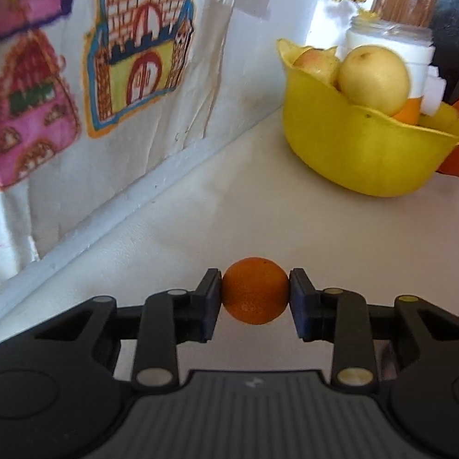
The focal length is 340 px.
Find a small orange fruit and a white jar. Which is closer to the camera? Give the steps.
Small orange fruit: at (255, 288), depth ≈ 14.0 cm
White jar: at (411, 42), depth ≈ 24.4 cm
Depths: 14.0 < 24.4
Answer: small orange fruit
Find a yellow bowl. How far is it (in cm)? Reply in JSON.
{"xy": [360, 148], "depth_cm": 26.5}
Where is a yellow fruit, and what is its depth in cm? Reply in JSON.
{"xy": [372, 75], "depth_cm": 21.6}
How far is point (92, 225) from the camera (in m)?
0.188
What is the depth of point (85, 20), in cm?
11.7
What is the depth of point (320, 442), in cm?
4.2
